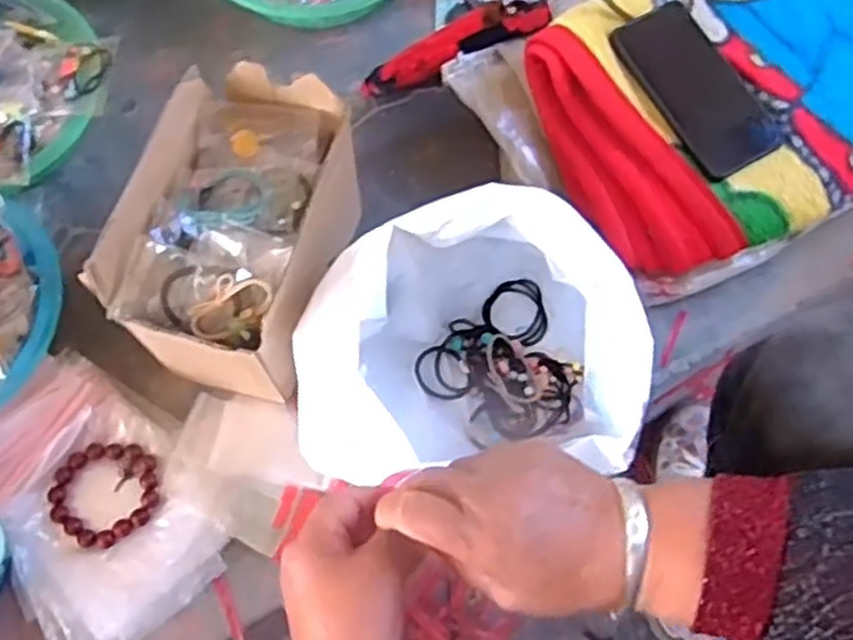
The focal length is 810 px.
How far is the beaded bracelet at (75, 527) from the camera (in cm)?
64.5
